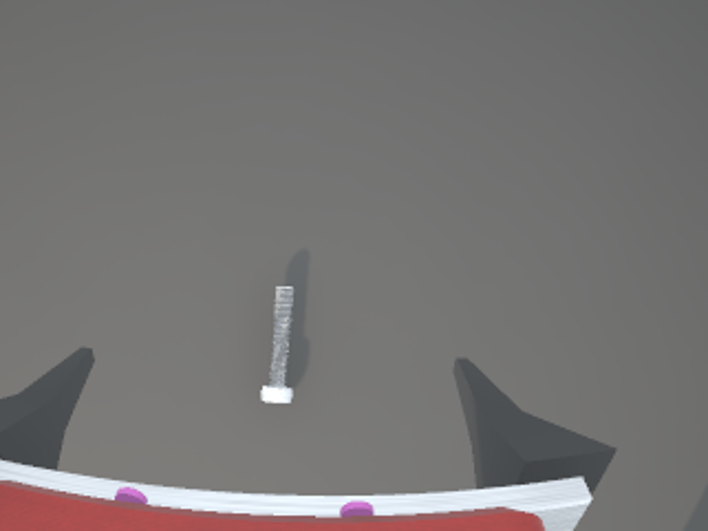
- Tell me the distance between the camera and the surface at column 228, row 29.
- 242 mm.
- Quick one: the surface at column 256, row 278 nearer the lens than the surface at column 698, row 164? (Y/N)
- Y.
- What's the distance between the surface at column 228, row 454 and the bolt located at column 281, row 349?
- 52 mm.
- Pick the farther one: the surface at column 653, row 294 or the bolt located at column 281, row 349.
- The surface at column 653, row 294.
- Distance of the surface at column 228, row 454 from the lens?
- 205 mm.
- If I'm looking through this camera, how far away is the surface at column 347, row 243?
- 229 mm.
- The surface at column 424, row 223 — depth?
- 235 mm.
